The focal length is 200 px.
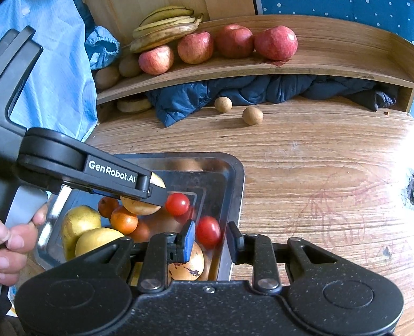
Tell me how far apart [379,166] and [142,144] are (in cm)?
35.3

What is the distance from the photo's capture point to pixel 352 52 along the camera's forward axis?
10.19 inches

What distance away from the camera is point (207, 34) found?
28.7 centimetres

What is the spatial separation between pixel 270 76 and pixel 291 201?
20.9 cm

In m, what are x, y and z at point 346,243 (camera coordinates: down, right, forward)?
(0.070, 0.133, 0.145)

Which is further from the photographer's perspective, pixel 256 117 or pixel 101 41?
pixel 101 41

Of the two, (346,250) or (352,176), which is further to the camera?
(352,176)

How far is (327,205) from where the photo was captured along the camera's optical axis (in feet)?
0.578

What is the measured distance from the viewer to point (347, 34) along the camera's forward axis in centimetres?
24.4

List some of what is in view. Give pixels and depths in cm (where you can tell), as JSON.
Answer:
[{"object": "curved wooden shelf", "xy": [327, 62], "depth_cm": 24.7}, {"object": "cherry tomato", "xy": [207, 231]}]

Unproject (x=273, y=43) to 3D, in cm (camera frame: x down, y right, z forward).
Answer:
(-18.5, 9.7, 24.0)

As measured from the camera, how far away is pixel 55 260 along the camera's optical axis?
0.660 feet

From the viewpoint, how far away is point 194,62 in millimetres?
314

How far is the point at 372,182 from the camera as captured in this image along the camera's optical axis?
0.173 m

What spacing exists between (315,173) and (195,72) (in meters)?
0.237

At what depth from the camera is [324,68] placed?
0.776 ft

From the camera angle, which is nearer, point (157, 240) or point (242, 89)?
point (157, 240)

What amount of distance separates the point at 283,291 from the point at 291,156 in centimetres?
20.2
